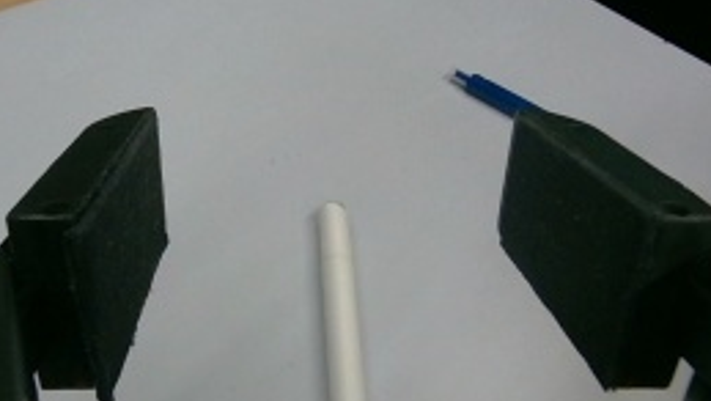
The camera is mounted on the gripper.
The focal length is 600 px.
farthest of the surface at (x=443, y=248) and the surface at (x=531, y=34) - The surface at (x=531, y=34)
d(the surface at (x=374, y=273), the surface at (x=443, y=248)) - 1.4 in
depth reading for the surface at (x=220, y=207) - 9.9 in
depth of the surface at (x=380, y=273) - 10.0 in
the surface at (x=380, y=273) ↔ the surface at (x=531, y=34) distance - 9.3 in
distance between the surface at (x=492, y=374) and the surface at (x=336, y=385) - 2.6 in
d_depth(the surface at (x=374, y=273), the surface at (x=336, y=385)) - 1.7 in
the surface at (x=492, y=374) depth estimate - 9.4 in
